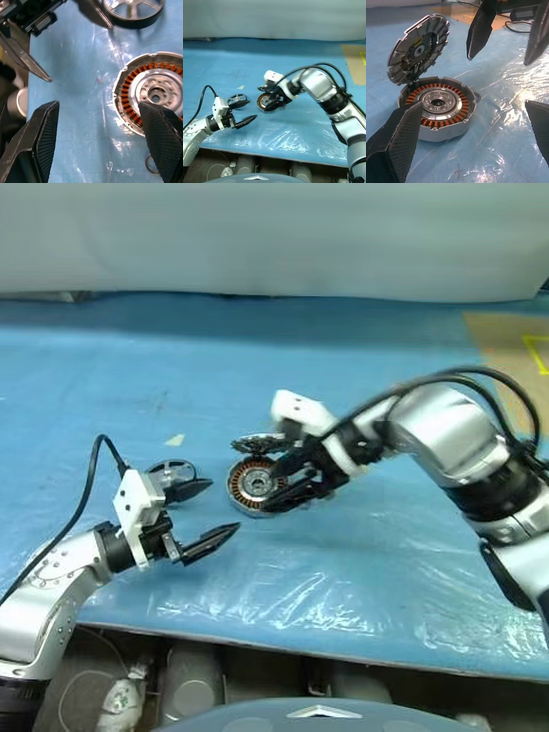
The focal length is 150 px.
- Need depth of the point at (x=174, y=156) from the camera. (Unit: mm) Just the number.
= 67
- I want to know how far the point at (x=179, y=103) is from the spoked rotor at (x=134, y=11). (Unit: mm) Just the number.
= 127
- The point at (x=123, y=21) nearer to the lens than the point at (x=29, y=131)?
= No.
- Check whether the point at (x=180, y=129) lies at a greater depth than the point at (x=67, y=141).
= No.
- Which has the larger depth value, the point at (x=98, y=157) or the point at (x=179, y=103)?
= point at (x=98, y=157)
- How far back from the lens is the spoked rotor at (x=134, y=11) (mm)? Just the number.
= 197
